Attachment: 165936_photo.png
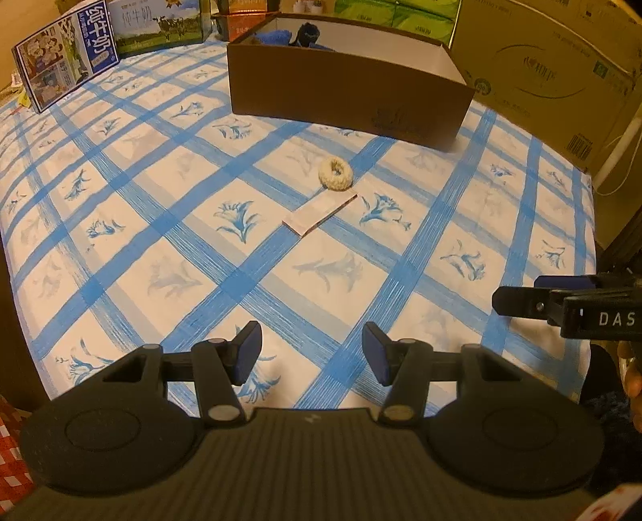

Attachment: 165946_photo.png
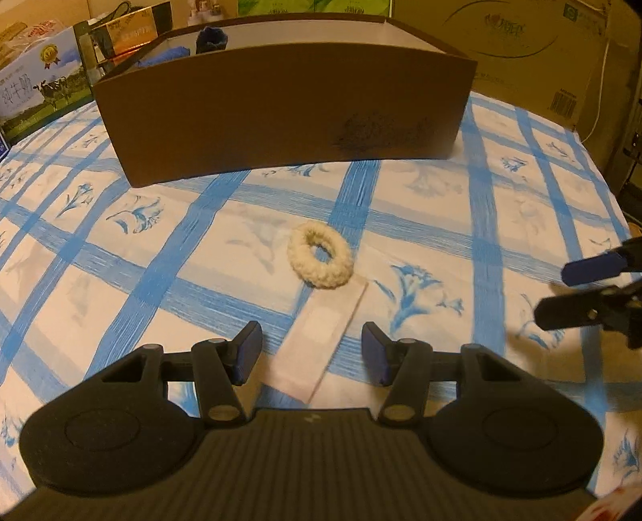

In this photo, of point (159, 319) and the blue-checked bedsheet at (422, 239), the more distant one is the blue-checked bedsheet at (422, 239).
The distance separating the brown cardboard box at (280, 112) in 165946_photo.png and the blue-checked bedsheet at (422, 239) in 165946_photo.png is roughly 15.5 cm.
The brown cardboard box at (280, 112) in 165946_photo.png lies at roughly 23.0 cm from the camera.
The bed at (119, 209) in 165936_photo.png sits 30.5 cm from the camera.
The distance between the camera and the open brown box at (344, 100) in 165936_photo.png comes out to 37.2 cm.
